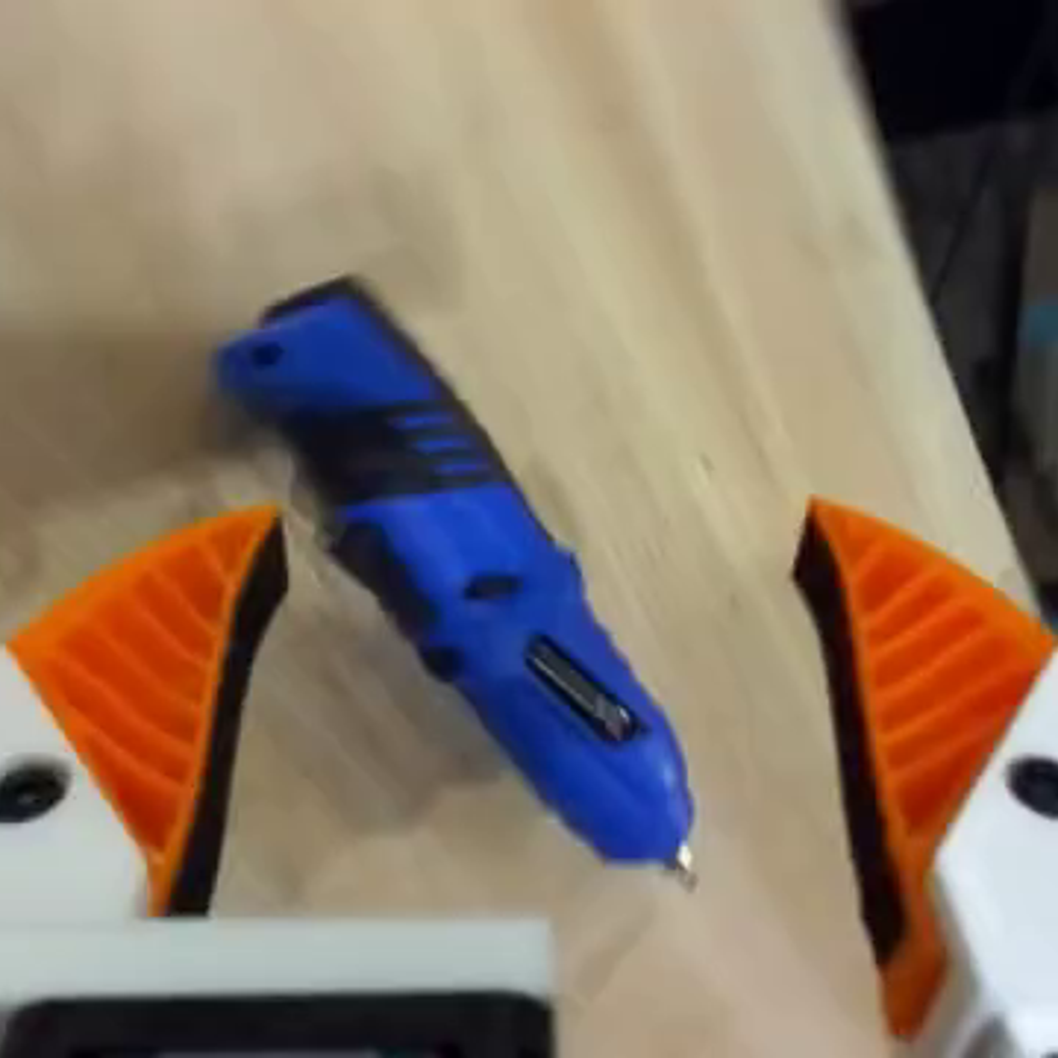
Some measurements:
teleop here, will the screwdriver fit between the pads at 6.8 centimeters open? Yes
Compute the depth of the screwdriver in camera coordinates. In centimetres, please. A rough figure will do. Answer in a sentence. The picture puts the screwdriver at a depth of 28 centimeters.
